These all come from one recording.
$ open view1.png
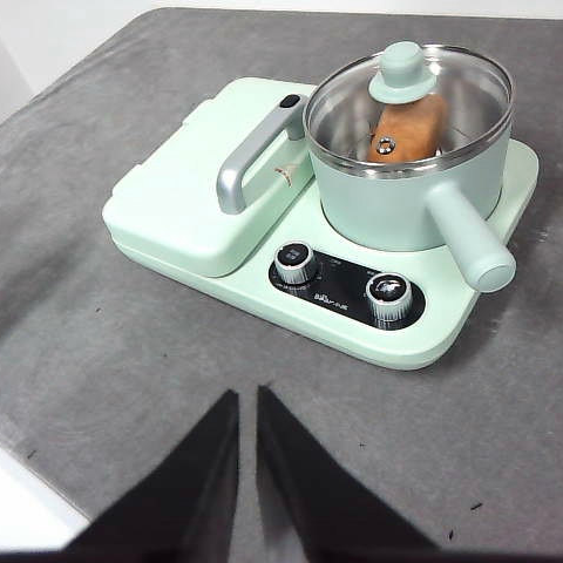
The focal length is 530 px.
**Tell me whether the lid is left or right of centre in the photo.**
right

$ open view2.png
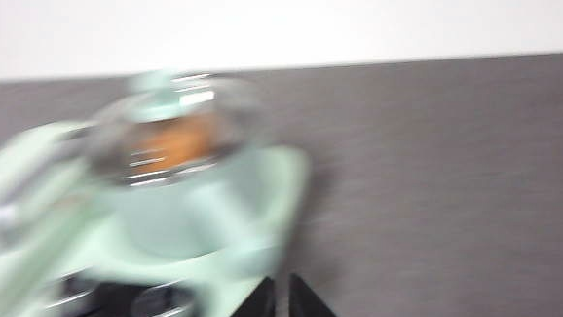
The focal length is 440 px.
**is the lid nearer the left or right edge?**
left

